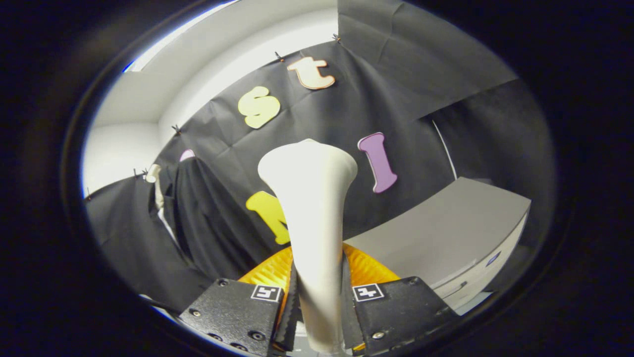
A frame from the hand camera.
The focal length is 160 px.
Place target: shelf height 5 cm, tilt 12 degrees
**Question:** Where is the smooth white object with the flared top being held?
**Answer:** It is held between the two jaws of the gripper.

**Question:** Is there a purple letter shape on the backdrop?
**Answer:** Yes, there is a purple letter shape on the backdrop.

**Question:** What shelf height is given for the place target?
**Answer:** The shelf height given is 5 cm.

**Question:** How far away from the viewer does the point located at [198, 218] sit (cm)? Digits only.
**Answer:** 25.9

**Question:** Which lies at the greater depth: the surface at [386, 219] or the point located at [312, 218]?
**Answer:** surface at [386, 219]

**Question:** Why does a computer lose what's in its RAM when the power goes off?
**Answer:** Ordinary RAM is volatile, so it needs constant power to keep its data.

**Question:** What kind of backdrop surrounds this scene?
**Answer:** Black cloth hung around a room

